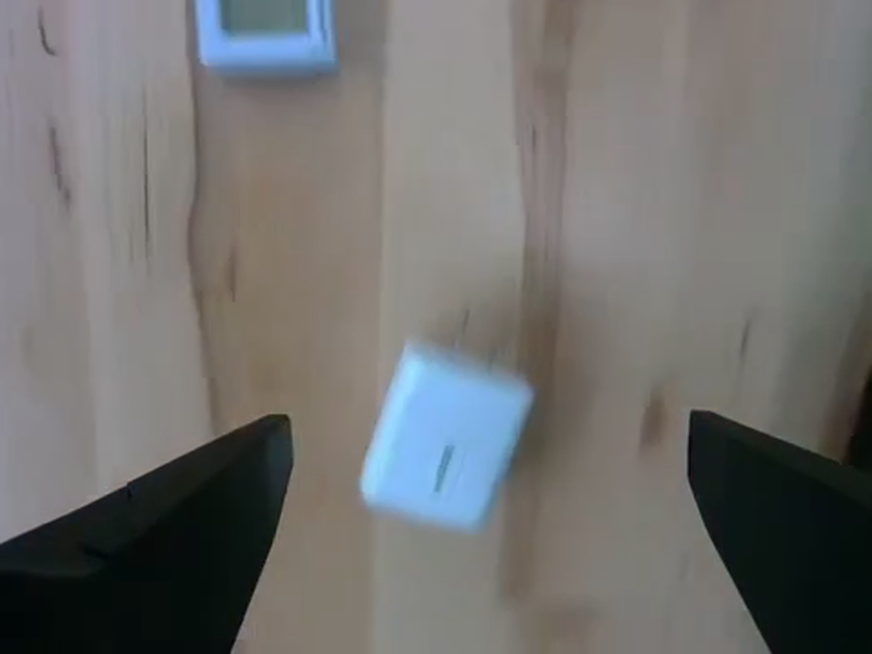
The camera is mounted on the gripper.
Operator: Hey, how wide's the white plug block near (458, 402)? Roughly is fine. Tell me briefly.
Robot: Approximately 0.04 m.
